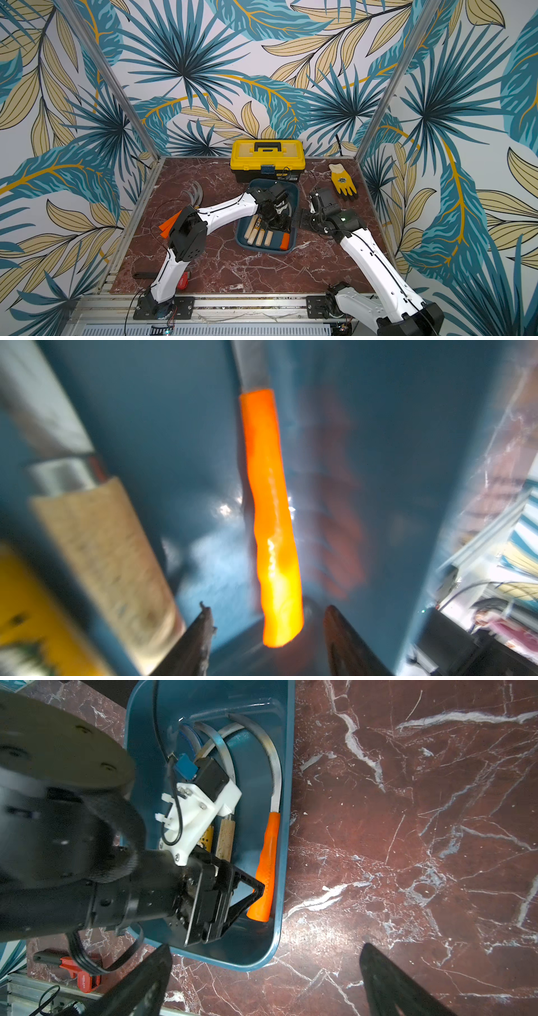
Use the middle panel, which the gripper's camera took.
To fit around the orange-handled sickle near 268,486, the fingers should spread 1.9 centimeters.
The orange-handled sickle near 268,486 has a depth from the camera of 8.9 centimeters.
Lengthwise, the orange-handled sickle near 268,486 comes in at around 14.0 centimeters.
